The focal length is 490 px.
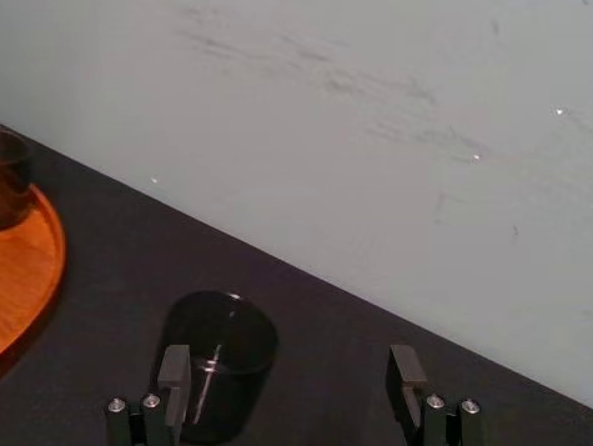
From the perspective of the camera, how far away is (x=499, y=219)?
41.1cm

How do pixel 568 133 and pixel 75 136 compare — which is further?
pixel 75 136

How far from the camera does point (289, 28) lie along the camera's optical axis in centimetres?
40.6

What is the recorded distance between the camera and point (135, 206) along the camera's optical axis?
47.3cm

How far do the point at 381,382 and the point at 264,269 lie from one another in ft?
0.48

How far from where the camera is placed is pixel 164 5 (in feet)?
1.42

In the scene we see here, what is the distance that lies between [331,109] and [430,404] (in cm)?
30.8

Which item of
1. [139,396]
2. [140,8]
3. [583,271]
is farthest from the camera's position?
[140,8]

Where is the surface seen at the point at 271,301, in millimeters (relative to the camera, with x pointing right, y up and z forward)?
(-21, -66, 413)

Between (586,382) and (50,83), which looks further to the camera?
(50,83)

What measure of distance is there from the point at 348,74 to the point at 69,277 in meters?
0.27

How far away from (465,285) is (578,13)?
0.23 meters

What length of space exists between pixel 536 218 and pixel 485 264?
57mm

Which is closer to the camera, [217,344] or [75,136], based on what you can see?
[217,344]

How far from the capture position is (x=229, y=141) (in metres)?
0.46

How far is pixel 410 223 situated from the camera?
437 mm

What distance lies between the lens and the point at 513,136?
38.5 centimetres

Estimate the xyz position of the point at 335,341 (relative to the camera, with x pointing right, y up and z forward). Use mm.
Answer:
(31, -95, 397)

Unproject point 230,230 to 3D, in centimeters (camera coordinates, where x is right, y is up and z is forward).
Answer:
(-6.7, -0.7, 49.5)

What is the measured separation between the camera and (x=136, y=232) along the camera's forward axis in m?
0.43

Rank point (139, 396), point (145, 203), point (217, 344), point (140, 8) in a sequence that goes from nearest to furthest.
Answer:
point (139, 396)
point (217, 344)
point (140, 8)
point (145, 203)

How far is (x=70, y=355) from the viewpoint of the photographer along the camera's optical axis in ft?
0.98

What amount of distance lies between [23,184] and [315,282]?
0.855 ft
